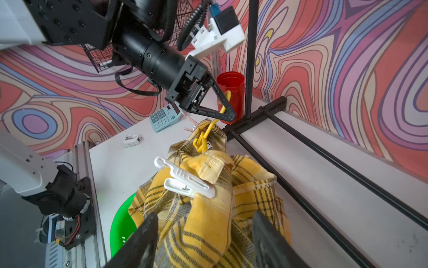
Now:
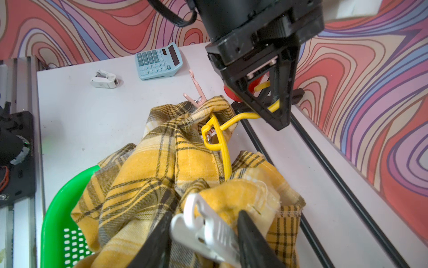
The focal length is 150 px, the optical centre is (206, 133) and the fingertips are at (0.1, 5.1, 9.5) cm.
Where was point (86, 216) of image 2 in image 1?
[136, 210]
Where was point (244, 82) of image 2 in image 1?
[194, 105]
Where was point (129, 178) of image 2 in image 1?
[157, 184]
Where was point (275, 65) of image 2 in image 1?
[205, 89]
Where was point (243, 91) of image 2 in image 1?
[198, 110]
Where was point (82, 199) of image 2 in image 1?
[133, 201]
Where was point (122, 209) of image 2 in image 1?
[155, 202]
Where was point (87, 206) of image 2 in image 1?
[136, 204]
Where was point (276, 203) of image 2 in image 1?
[221, 162]
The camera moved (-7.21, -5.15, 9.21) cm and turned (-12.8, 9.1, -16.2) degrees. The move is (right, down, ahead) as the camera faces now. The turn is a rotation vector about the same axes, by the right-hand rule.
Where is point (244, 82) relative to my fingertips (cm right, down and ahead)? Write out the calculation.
Same point in image 1: (194, 105)
Lens distortion: small
Corrected for the turn = (194, 105) rotated by (12.8, -9.1, 16.2) degrees = (182, 61)
Shift in x = 182 - 244 = -62 px
Pixels from centre = 182 - 206 = -24 px
Depth = (focal length * move right - pixels from centre * move ahead) / shift = (150 * (-7.21) - (-24) * 9.21) / (-62) = (-1081.5 - (-221.04)) / (-62) = -860.46 / (-62) = 13.9 cm
Right of the camera ~ 3.5 cm
Down from the camera ~ -4.4 cm
From the fingertips = (right, down, depth) - fingertips = (3.5, -4.4, 13.9) - (0.1, 5.1, 9.5) = (3.4, -9.5, 4.4) cm
Between the fingers? no
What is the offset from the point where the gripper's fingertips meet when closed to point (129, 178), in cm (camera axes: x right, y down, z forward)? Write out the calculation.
Same point in image 1: (157, 184)
Lens distortion: small, but non-square pixels can throw off triangulation
Depth by eye ~ 15.3 cm
Right of the camera ~ -7.9 cm
Down from the camera ~ 4.2 cm
From the fingertips = (right, down, depth) - fingertips = (-7.9, 4.2, 15.3) - (0.1, 5.1, 9.5) = (-8.0, -0.9, 5.8) cm
Between the fingers? no
